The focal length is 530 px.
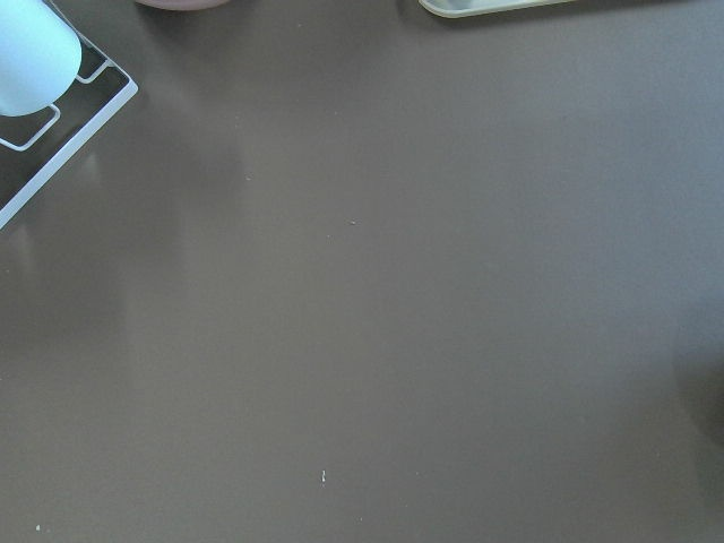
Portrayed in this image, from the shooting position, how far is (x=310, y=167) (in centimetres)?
42.2

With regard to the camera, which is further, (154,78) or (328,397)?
(154,78)

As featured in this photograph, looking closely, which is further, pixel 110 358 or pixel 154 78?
pixel 154 78

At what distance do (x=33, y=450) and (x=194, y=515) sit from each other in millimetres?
127

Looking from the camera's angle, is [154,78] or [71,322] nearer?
[71,322]

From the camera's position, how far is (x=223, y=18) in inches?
17.12

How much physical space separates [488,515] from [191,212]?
1.060 ft

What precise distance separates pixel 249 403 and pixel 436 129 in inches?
10.32

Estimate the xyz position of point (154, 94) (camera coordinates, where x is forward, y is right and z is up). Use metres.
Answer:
(0.424, -0.168, 0.145)

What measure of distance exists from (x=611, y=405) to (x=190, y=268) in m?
0.342

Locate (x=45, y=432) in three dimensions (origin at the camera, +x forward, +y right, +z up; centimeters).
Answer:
(38.6, -23.3, -11.6)

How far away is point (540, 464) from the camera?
1.308ft

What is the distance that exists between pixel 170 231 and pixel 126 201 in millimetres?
42

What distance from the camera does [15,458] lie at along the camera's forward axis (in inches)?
15.07

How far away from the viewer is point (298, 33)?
1.431ft

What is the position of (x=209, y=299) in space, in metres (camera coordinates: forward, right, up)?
(0.404, -0.117, -0.019)

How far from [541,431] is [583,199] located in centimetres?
18.8

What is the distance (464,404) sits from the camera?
40.2 cm

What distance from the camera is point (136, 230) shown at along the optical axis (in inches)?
16.09

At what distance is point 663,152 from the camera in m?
0.436

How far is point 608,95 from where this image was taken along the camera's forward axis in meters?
0.441
